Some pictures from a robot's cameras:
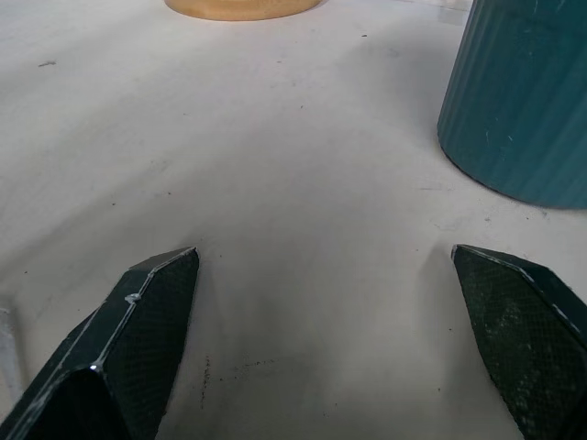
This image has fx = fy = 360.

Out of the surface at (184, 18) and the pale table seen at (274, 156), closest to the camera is the pale table seen at (274, 156).
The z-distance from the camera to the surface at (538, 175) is 10.8 cm.
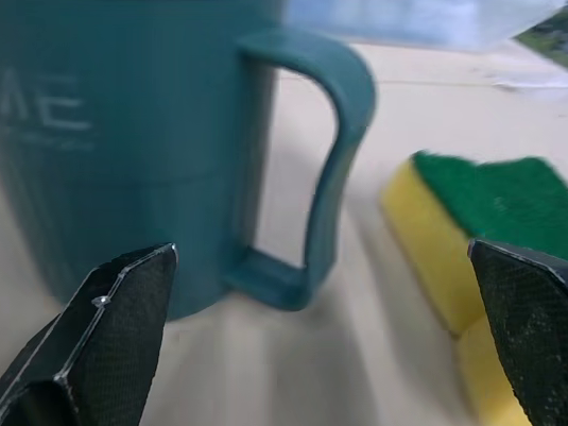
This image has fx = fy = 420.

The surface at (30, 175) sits 9.2 cm from the camera.
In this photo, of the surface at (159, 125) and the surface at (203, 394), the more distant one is the surface at (203, 394).
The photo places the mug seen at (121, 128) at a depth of 8.3 cm.
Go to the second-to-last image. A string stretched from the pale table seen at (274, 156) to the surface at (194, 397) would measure 8.7 cm.
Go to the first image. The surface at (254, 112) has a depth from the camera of 15.8 cm.
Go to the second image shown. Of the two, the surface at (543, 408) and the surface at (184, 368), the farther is the surface at (184, 368).
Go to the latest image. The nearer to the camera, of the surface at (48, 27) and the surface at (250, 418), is the surface at (48, 27).
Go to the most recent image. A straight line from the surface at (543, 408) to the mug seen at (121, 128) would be 9.3 cm long.
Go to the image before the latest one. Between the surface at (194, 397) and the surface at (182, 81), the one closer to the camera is the surface at (194, 397).
